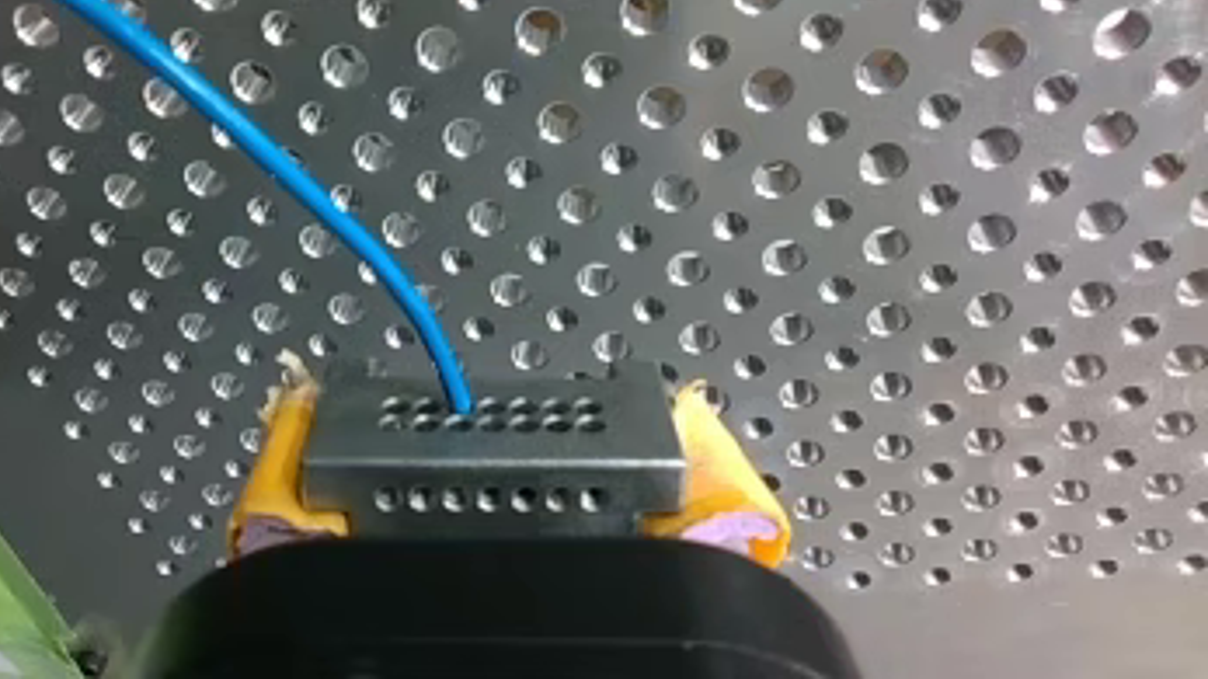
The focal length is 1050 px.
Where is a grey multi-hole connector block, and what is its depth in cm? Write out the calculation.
Position in the image: (555, 464)
Edge pixels: (308, 449), (680, 449)
Apparent size = 680 - 308 = 372 px
Actual size ≈ 4.0 cm
Distance from the camera = focal length × actual size / apparent size = 1050 × 4.0 / 372 = 11.3 cm
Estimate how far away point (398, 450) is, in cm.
11.4
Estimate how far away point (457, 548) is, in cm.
8.4
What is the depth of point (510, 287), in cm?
24.1
